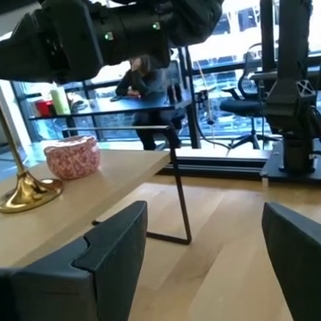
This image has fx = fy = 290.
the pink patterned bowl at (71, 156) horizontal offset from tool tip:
13.3 centimetres to the left
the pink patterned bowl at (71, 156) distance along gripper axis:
21.9 centimetres
